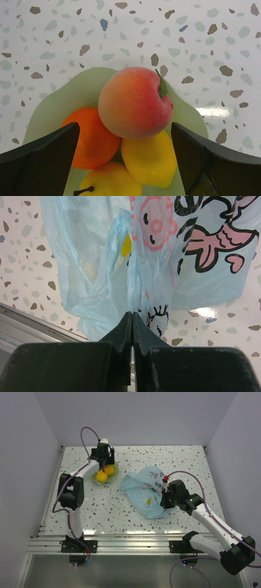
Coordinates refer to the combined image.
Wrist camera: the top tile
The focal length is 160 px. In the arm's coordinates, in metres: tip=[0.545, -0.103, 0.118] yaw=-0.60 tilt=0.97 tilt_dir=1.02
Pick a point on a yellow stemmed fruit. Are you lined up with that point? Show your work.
Yellow stemmed fruit: pixel (110, 179)
Spot straight below the gripper: (124, 125)
Offset right in the image ≈ -0.018 m
Offset up in the image ≈ -0.060 m
Image right, in the arm's axes = (cos(yaw), sin(yaw)) = (cos(-0.60), sin(-0.60)) = (0.825, -0.565)
Image up, in the arm's axes = (-sin(yaw), cos(yaw)) = (0.565, 0.825)
Move = offset right · image right + offset up · image up = -0.018 · (0.825, -0.565) + (-0.060) · (0.565, 0.825) = (-0.049, -0.039) m
Goal = tip + move = (0.545, -0.103) + (-0.049, -0.039) = (0.496, -0.142) m
Distance to move = √((-0.049)² + (-0.039)²) = 0.063 m
Lined up (within 0.02 m)? 0.063 ≥ 0.02, so no
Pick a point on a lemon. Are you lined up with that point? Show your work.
Lemon: pixel (151, 159)
Spot straight below the gripper: (124, 125)
Offset right in the image ≈ 0.027 m
Offset up in the image ≈ -0.039 m
Image right, in the arm's axes = (cos(yaw), sin(yaw)) = (cos(-0.60), sin(-0.60)) = (0.825, -0.565)
Image up, in the arm's axes = (-sin(yaw), cos(yaw)) = (0.565, 0.825)
Move = offset right · image right + offset up · image up = 0.027 · (0.825, -0.565) + (-0.039) · (0.565, 0.825) = (0.000, -0.047) m
Goal = tip + move = (0.545, -0.103) + (0.000, -0.047) = (0.545, -0.150) m
Distance to move = √(0.000² + (-0.047)²) = 0.047 m
Lined up (within 0.02 m)? 0.047 ≥ 0.02, so no
